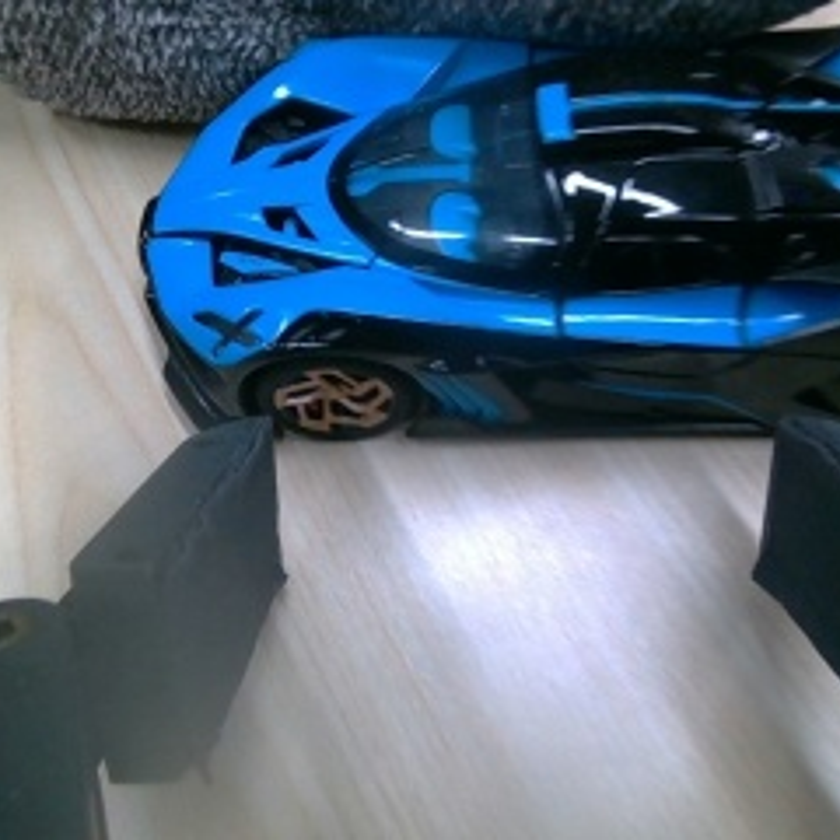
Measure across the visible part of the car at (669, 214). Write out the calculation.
Real size ≈ 5.7 cm
Edge pixels: (659, 54), (682, 424)
Apparent size = √((682 - 659)² + (424 - 54)²) = 371 px
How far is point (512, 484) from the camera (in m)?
0.114
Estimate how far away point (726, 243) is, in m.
0.088
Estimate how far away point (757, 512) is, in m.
0.112
